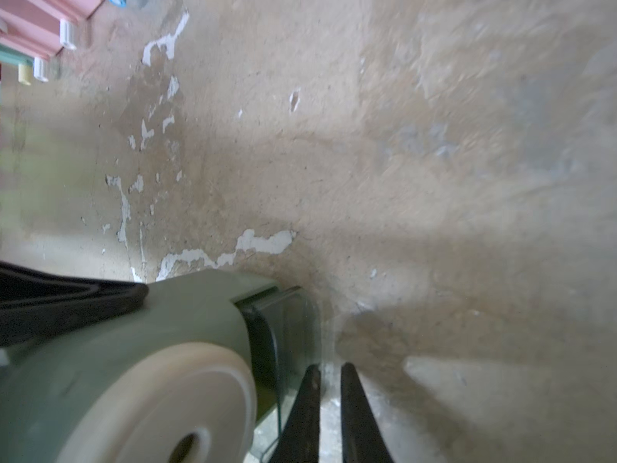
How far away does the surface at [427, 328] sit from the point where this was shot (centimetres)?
9.1
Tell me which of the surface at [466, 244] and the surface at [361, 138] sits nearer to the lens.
surface at [466, 244]
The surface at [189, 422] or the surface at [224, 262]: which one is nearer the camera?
surface at [189, 422]
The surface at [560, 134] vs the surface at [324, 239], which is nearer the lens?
surface at [560, 134]
